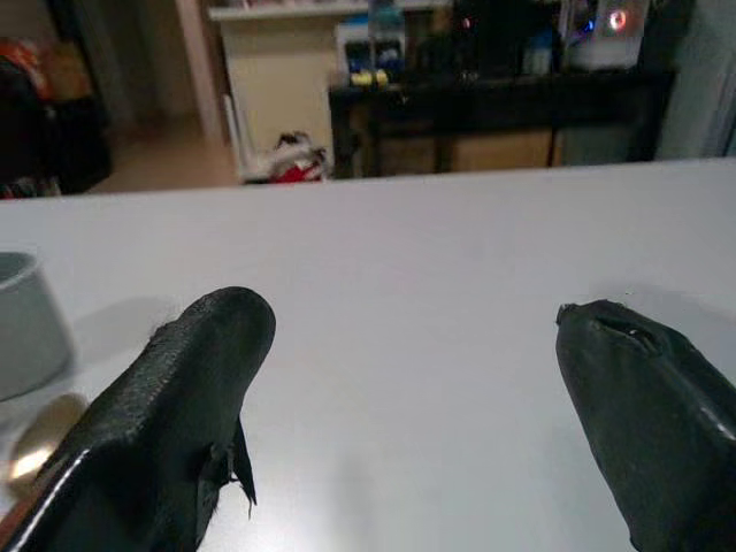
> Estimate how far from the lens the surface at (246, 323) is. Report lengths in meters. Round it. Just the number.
0.09
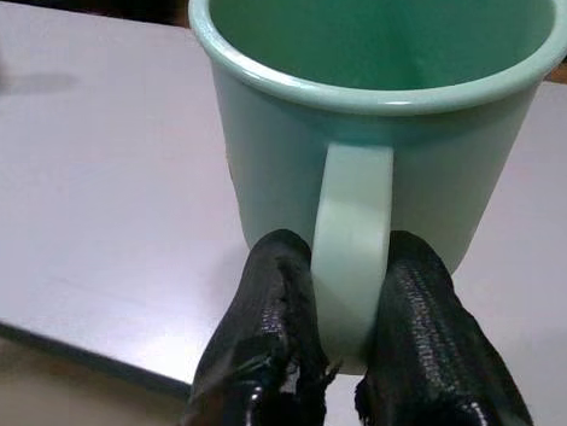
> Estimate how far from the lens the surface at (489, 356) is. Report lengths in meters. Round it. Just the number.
0.06
